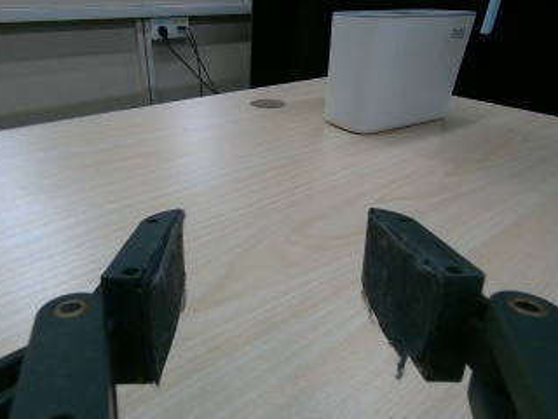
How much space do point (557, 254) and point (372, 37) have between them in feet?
0.765

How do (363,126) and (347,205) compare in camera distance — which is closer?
(347,205)

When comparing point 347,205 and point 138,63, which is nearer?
point 347,205

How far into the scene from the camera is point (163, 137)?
14.92 inches

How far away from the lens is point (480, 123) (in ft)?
1.526

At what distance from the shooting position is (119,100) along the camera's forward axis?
158.2 centimetres

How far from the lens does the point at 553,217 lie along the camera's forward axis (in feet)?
0.918

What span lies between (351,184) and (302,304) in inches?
5.70

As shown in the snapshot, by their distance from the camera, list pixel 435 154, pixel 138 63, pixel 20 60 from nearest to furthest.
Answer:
pixel 435 154
pixel 20 60
pixel 138 63

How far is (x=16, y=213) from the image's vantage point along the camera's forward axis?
23.9 centimetres

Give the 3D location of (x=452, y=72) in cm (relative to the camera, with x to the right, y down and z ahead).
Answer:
(18.6, -14.8, 42.4)

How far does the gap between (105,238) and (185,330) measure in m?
0.092

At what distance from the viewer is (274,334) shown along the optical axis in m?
0.170

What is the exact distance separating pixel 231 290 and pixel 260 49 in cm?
147.7

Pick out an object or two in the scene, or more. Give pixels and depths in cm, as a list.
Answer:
- holder [398, 70]: 37.9 cm

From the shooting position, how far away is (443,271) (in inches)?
2.90

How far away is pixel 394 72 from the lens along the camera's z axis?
1.241 feet

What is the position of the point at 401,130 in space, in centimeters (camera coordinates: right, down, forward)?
(13.5, -8.8, 43.4)
